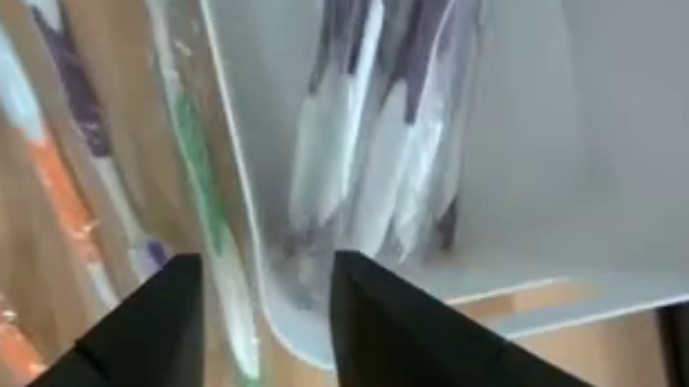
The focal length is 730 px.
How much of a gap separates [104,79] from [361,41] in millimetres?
107

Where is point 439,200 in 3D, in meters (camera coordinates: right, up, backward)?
(0.029, -0.002, -0.246)

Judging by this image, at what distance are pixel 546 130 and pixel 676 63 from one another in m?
0.064

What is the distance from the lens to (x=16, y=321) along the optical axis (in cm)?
26.6

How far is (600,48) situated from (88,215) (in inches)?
7.50

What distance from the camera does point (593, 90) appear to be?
0.900 ft

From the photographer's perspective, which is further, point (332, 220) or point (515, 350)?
point (332, 220)

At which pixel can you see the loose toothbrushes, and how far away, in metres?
(68,72), 0.256 metres

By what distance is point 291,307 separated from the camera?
21.1 cm

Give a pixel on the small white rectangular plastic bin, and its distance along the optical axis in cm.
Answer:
(618,63), 25.5 cm

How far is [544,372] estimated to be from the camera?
0.074 m

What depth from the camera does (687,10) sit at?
8.48 inches

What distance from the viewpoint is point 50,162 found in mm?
258

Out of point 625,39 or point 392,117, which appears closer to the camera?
point 392,117

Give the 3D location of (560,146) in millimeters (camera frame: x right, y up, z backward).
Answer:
(77, 18, -285)

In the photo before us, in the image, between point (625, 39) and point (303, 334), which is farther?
point (625, 39)

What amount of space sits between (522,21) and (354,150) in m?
0.098

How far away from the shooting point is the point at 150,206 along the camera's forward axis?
0.267 metres

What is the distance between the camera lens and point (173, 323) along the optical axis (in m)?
0.079
